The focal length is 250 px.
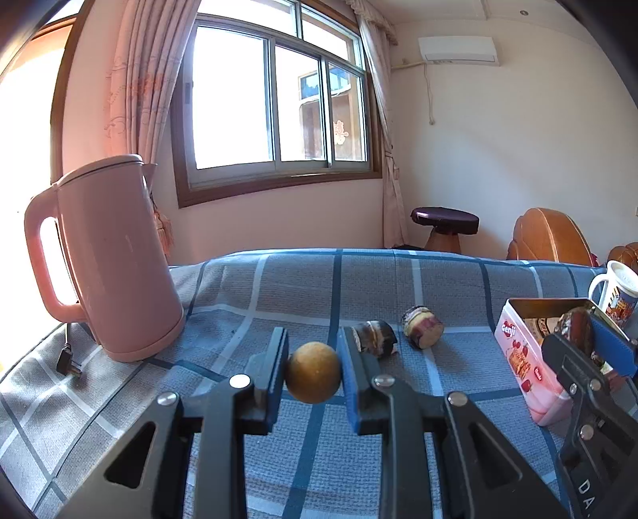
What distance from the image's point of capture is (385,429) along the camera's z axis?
0.061 m

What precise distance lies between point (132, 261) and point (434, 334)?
1.092ft

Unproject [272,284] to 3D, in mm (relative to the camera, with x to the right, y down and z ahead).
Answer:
(-51, 15, 312)

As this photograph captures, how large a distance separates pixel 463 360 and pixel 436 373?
3.9 centimetres

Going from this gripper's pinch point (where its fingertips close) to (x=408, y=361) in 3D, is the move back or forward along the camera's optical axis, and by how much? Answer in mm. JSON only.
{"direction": "forward", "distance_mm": 88}

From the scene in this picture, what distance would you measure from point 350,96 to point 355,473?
2.361 meters

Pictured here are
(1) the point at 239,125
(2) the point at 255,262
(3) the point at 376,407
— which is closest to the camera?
(3) the point at 376,407

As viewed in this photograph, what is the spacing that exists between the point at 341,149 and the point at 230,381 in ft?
6.488

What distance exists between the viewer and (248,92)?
1.058 metres

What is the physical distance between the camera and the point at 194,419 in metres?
0.063

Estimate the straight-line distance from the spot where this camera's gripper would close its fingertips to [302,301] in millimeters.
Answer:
167

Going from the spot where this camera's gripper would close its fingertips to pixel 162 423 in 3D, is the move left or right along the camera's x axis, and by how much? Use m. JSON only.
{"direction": "left", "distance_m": 0.044}

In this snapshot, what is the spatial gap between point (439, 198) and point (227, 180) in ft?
6.540

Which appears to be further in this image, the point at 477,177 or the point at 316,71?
the point at 477,177

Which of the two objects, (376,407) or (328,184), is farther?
(328,184)

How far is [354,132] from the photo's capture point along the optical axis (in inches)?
74.55

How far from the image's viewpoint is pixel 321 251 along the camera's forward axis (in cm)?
34.1

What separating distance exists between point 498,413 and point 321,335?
8.01 inches

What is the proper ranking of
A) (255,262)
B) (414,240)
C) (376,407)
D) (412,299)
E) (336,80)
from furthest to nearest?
(414,240) → (336,80) → (255,262) → (412,299) → (376,407)

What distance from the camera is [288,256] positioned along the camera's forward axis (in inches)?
13.24

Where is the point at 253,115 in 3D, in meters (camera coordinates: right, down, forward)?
(-0.328, -0.883, 1.132)

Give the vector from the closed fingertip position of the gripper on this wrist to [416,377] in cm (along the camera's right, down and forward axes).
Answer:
(9.8, 6.2, 6.7)

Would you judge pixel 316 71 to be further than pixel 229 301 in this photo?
Yes

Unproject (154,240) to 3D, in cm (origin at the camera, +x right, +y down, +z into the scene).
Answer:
(-18.9, -3.9, 24.7)

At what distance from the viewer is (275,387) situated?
0.264ft

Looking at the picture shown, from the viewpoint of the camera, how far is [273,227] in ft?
4.372

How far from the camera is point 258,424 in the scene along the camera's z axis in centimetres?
6.5
